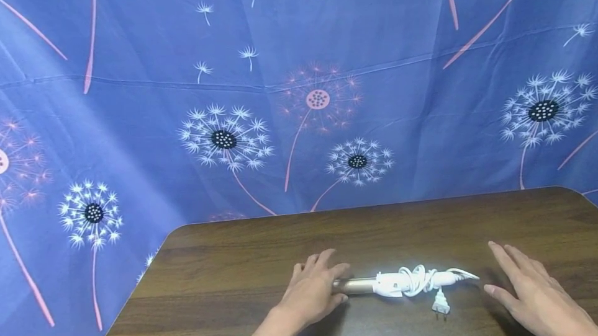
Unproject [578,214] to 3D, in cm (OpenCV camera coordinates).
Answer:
(59.8, 11.0, 56.5)

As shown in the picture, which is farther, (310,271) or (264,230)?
(264,230)

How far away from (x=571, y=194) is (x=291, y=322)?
27.40 inches

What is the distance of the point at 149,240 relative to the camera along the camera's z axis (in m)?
0.72

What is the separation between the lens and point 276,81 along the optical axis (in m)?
0.49

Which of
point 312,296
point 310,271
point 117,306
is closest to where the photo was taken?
point 312,296

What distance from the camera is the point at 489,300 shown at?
469mm

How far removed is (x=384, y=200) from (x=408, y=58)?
1.276 ft

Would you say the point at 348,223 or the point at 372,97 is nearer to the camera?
the point at 372,97

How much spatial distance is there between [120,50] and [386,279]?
61.3 cm

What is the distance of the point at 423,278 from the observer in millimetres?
484

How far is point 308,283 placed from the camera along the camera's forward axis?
44.8cm

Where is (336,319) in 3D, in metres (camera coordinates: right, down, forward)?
(0.066, 0.292, 0.504)

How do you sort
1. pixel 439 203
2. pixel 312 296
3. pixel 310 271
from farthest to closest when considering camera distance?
1. pixel 439 203
2. pixel 310 271
3. pixel 312 296

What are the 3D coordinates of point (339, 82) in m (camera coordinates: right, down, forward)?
(0.069, -0.162, 0.481)

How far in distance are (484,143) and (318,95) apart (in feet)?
1.22

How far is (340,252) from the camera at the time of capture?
2.047ft

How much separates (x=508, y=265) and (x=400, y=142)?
0.968ft

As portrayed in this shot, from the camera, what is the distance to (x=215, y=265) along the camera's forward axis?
66.6cm

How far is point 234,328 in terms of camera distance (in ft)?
1.74

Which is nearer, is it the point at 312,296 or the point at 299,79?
the point at 312,296

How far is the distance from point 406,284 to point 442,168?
291 millimetres

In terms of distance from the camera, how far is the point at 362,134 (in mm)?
559
